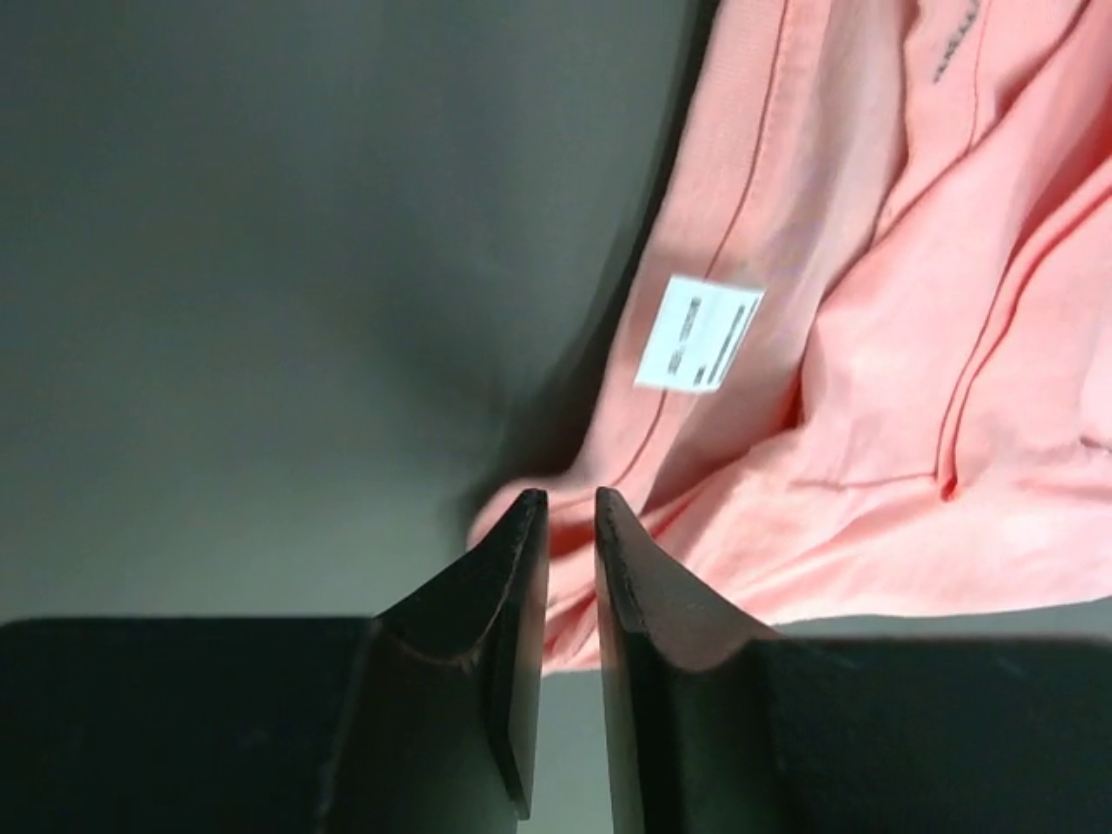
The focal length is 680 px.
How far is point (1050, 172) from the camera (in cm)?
18.2
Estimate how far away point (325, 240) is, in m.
0.11
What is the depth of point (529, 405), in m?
0.15
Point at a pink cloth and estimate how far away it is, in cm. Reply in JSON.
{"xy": [893, 165], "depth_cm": 15.8}
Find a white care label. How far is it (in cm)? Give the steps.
Pixel: (704, 317)
Opposite edges: (680, 390), (717, 284)
Size in pixels = sqrt((717 - 680)**2 + (390 - 284)**2) = 112 px
Actual size ~ 2.5 cm
Distance from the camera = focal length * actual size / size in pixels = 680 * 2.5 / 112 = 15.2 cm
